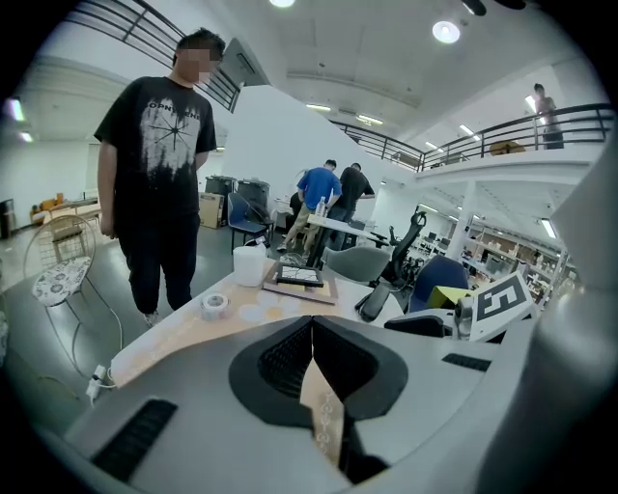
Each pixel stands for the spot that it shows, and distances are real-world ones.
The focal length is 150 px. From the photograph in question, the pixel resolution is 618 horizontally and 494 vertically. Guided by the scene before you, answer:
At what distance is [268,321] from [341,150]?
3373 mm

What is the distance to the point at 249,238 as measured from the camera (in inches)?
87.79

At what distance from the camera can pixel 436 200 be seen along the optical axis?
437.9 centimetres

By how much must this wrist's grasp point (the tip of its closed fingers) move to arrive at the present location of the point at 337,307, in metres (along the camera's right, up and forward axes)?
(0.075, -0.136, 0.312)

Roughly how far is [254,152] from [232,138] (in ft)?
2.401

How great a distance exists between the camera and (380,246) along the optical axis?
1.371 metres

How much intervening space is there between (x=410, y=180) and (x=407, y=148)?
3.799ft

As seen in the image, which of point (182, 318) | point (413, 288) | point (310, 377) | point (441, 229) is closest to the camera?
point (310, 377)

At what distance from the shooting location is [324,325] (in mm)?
86

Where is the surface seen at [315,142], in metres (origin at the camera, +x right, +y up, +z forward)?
(0.103, 2.194, 2.703)

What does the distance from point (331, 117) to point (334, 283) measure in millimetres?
5836

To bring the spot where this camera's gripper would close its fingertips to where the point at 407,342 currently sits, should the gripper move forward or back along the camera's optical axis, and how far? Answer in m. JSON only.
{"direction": "back", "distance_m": 0.055}

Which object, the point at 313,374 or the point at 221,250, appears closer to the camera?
the point at 313,374

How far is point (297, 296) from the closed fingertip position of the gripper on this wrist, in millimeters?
342

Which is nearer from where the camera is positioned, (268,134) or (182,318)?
(182,318)

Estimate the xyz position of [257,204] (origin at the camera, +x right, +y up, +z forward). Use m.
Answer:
(-0.949, 0.747, 2.468)

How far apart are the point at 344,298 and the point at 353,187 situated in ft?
6.306

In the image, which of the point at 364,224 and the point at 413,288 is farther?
the point at 364,224

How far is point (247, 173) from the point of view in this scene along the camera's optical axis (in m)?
2.861

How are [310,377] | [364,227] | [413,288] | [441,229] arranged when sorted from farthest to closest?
[441,229], [364,227], [413,288], [310,377]

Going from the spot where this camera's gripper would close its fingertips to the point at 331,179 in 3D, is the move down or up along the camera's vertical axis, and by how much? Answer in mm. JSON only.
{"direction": "up", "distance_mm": 970}

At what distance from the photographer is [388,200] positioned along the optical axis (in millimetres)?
4673

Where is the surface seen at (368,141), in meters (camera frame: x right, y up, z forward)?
(1.838, 3.321, 3.864)

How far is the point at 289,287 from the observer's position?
1.394 feet

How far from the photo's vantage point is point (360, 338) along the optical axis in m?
0.066

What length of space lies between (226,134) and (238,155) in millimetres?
965

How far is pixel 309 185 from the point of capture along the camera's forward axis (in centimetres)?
198.5
